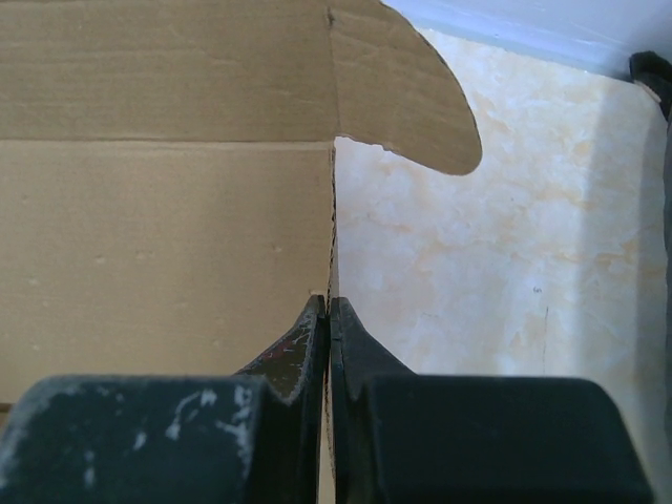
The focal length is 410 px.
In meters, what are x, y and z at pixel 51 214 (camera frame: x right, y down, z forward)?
(-0.130, -0.019, 0.187)

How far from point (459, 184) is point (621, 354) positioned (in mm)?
191

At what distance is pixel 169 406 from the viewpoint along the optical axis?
3.2cm

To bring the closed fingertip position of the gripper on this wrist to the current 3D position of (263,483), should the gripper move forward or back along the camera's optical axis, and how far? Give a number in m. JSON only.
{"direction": "back", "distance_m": 0.116}

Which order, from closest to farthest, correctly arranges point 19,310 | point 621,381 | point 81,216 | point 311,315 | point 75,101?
point 311,315 < point 75,101 < point 81,216 < point 19,310 < point 621,381

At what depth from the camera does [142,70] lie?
14.6 centimetres

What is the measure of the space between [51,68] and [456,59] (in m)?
0.352

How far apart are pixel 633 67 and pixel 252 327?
0.426m

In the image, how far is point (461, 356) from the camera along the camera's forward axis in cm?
33.3

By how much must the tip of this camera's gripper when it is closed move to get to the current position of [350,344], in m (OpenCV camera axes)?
(0.007, 0.001, -0.051)

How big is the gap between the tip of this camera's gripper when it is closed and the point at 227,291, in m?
0.064

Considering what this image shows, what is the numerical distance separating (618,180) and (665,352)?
0.150m

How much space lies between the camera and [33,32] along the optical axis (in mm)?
144

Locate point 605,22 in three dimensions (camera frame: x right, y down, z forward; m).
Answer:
(0.246, -0.212, 0.371)

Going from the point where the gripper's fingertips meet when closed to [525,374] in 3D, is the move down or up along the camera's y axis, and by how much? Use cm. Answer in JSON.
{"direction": "down", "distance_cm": 7.5}

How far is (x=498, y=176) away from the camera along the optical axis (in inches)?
14.42

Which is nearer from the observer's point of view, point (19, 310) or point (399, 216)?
point (19, 310)

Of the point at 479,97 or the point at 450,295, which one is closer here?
the point at 450,295

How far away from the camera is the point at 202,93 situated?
0.151 metres

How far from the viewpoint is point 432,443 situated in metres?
0.031

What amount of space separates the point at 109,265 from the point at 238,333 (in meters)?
0.069

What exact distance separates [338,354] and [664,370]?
0.356 m

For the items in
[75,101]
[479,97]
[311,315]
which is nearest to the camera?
[311,315]

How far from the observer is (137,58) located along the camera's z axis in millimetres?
143

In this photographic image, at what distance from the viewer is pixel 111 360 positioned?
0.218m

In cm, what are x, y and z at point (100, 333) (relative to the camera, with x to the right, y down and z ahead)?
(-12.2, 4.1, 21.2)

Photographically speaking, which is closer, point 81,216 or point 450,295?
point 81,216
